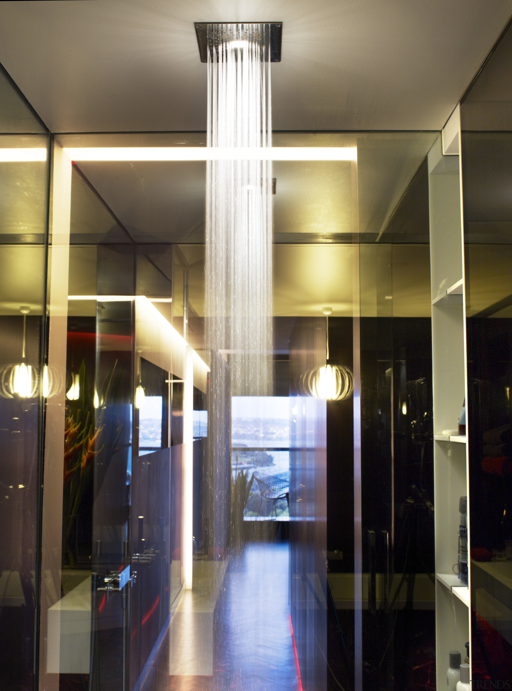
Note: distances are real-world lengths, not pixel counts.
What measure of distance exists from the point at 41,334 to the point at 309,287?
39.7 inches

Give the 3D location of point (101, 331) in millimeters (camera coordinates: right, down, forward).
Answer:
(-589, -53, 2123)

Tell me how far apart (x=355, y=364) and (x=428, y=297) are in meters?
0.37

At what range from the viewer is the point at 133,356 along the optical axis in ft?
6.85

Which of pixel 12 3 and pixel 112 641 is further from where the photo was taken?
pixel 112 641

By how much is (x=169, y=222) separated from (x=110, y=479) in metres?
0.98

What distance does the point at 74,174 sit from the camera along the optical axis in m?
2.14

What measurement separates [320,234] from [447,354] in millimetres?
642

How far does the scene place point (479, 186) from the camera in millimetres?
1747

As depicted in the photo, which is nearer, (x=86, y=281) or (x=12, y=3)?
(x=12, y=3)

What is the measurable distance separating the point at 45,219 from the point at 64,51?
62 centimetres

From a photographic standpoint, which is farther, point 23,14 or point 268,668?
point 268,668

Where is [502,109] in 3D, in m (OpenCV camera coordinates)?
(0.70, -0.67, 1.58)

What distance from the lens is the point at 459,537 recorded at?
6.40 ft

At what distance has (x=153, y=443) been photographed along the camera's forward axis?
2043 millimetres

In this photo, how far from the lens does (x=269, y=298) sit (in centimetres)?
203

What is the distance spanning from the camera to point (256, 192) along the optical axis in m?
2.00

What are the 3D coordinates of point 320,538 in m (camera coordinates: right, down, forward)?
(0.24, 0.71, 2.04)

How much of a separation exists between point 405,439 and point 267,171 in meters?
1.09

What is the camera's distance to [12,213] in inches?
74.4

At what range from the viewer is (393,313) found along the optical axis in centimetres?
207
